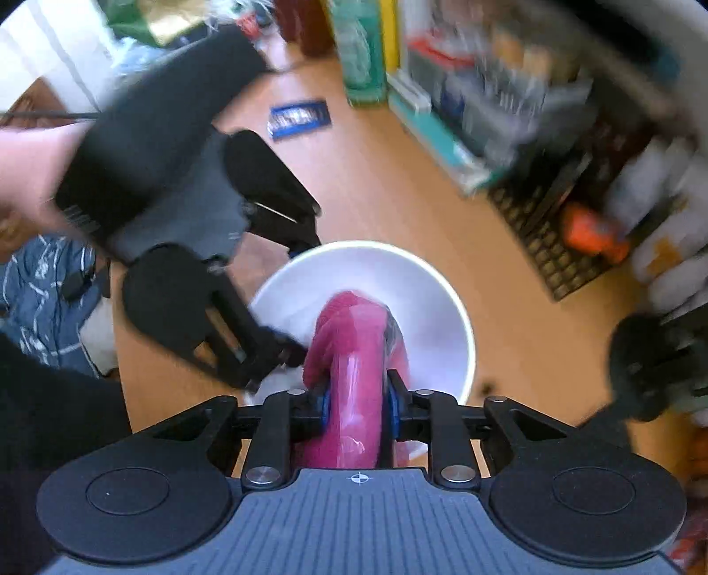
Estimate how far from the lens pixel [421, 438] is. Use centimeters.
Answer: Estimated at 8.5 cm.
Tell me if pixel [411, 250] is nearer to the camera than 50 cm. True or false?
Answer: True.
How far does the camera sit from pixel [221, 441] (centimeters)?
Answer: Roughly 6.5 cm from the viewpoint.
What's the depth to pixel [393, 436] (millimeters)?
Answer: 87 mm from the camera.
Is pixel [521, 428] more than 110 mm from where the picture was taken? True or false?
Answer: False.
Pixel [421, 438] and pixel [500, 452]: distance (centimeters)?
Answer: approx 3.1 cm
